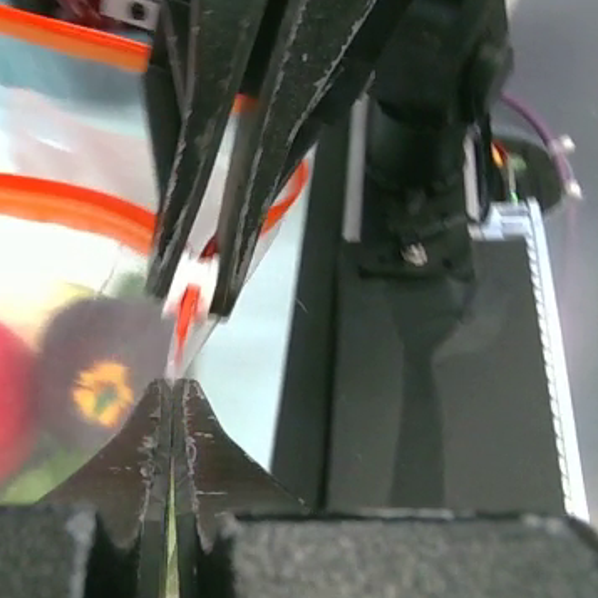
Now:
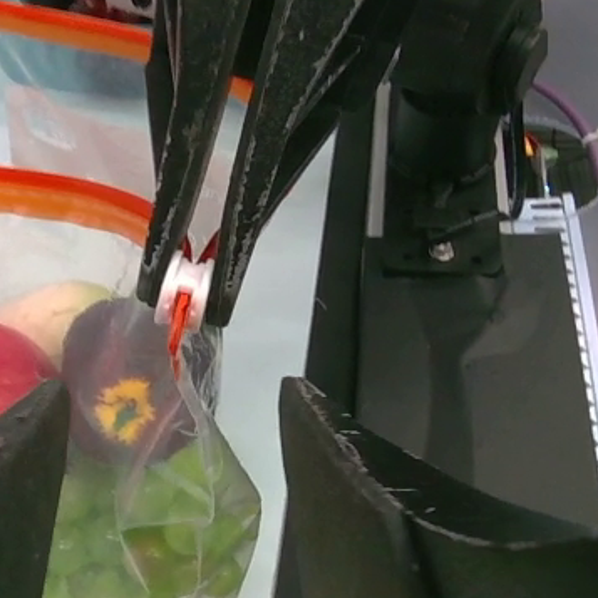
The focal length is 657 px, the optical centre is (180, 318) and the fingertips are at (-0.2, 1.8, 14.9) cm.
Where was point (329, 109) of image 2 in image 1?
[313, 122]
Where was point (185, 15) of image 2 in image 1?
[200, 35]
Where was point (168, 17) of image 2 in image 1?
[172, 33]
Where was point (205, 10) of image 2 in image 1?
[218, 31]
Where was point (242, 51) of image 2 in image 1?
[249, 69]
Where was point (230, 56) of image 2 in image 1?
[239, 73]
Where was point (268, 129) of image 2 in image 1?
[273, 141]
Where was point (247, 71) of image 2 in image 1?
[249, 87]
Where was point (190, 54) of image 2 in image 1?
[204, 70]
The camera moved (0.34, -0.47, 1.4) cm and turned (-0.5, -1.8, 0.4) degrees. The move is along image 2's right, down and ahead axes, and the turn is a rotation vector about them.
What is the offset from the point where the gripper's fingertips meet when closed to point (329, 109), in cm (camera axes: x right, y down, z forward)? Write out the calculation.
Same point in image 1: (313, 122)
Lens distortion: small
Corrected for the turn = (313, 122) rotated by (0.5, 1.8, -0.4) degrees = (334, 113)
Parallax in x = 334 - 329 = 5 px, too small to triangulate
Depth ≈ 18.0 cm
Right of the camera = (x - centre x) × depth / focal length = (329 - 180) × 18.0 / 657 = 4.1 cm
Down from the camera = (y - centre y) × depth / focal length = (109 - 318) × 18.0 / 657 = -5.7 cm
Offset = (right, down, depth) - fingertips = (4.1, -5.7, 18.0) - (-0.2, 1.8, 14.9) = (4.3, -7.5, 3.1) cm
Between the fingers? no
